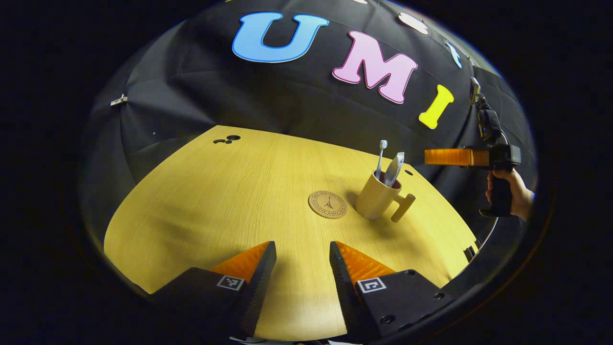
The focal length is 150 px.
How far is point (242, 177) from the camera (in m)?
0.34
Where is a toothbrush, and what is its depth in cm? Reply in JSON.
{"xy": [377, 174], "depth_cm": 31.9}
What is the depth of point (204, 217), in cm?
21.6
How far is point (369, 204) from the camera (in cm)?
30.7
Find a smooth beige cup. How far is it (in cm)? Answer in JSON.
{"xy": [377, 195], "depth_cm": 29.0}
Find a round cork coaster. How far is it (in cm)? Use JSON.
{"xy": [326, 202], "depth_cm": 33.4}
